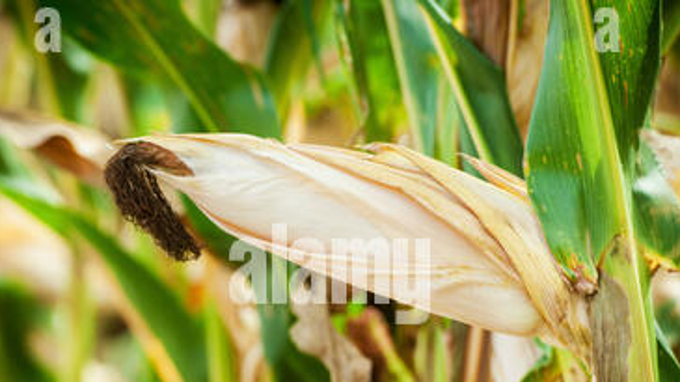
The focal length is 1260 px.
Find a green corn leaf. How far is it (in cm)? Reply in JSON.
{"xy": [114, 258], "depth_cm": 81.9}
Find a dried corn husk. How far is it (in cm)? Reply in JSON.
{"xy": [364, 209], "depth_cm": 52.5}
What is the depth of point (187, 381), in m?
0.843
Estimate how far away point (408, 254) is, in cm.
52.7
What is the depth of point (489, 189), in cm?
53.5
